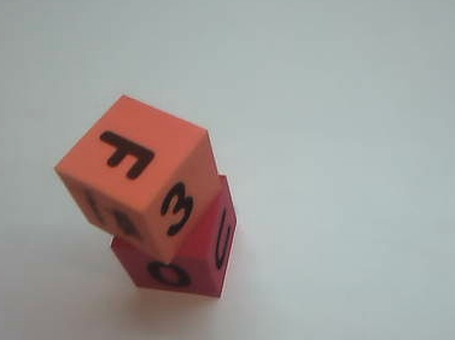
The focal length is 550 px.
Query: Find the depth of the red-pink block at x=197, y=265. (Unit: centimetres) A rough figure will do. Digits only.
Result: 27
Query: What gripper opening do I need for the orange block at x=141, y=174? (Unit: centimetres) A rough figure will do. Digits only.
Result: 7
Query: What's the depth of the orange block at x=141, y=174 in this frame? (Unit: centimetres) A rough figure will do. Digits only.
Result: 24
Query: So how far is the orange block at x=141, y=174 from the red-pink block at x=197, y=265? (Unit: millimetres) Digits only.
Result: 64
